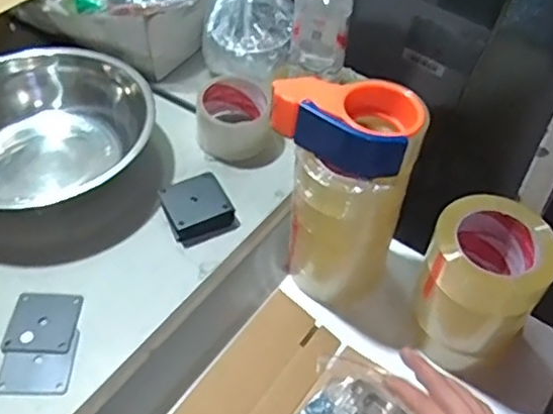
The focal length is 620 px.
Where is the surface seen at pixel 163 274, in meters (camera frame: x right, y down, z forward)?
(-0.115, 0.068, 0.634)

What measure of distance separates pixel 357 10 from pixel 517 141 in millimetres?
341

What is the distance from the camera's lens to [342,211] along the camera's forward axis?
59.7 centimetres

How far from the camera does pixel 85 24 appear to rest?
0.794m

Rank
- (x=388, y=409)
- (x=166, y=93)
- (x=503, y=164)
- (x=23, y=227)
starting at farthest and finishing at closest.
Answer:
(x=503, y=164) → (x=166, y=93) → (x=23, y=227) → (x=388, y=409)

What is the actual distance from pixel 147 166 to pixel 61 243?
0.135 m

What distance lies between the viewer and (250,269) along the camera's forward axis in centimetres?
74.5

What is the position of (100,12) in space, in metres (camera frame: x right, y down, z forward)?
(-0.223, -0.247, 0.777)

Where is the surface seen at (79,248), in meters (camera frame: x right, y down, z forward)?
(-0.232, 0.049, 0.732)

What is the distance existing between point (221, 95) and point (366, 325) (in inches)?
12.81

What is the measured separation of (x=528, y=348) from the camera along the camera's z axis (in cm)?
71.0

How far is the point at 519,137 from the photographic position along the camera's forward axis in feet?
3.064

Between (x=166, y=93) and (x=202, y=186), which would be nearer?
(x=202, y=186)

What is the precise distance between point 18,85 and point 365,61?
2.055 ft

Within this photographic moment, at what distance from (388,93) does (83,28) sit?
17.02 inches

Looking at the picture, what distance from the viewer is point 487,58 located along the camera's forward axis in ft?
2.846

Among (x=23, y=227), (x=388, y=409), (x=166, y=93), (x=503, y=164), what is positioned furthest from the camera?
(x=503, y=164)

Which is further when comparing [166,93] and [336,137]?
[166,93]

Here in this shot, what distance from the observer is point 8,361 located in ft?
1.846

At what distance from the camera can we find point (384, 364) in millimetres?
681

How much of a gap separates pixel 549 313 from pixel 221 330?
85.4 centimetres

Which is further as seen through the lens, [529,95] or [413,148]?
[529,95]

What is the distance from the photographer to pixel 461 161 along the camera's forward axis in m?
1.043
